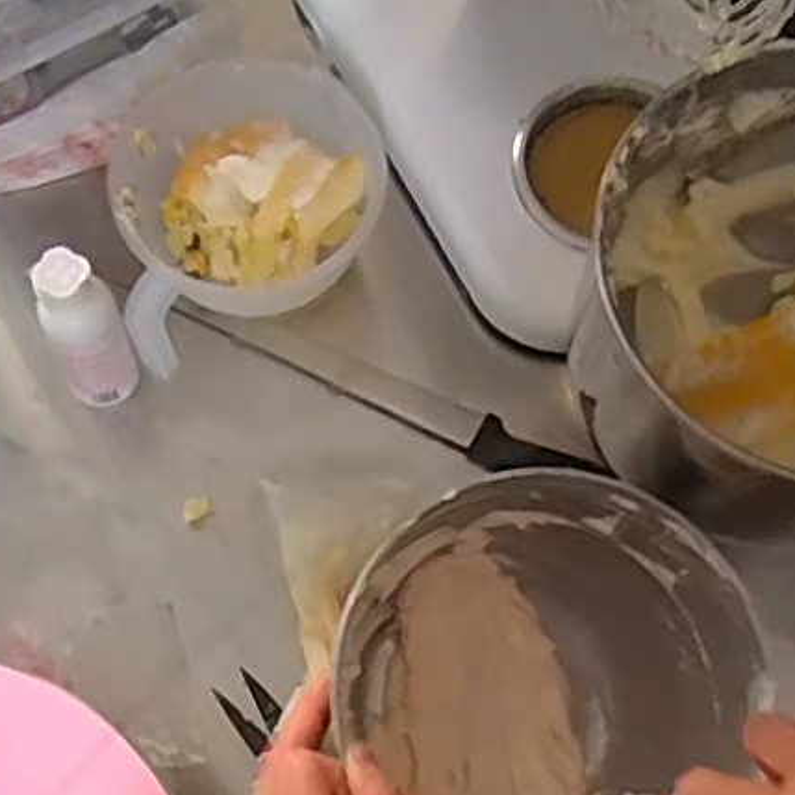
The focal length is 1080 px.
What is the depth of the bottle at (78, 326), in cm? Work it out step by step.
Edge pixels: (51, 247), (114, 405)
Actual size: about 9.7 cm
Size in pixels = sqrt((114 - 51)^2 + (405 - 247)^2) = 170 px
Depth = focal length * actual size / size in pixels = 1080 * 9.7 / 170 = 61.6 cm
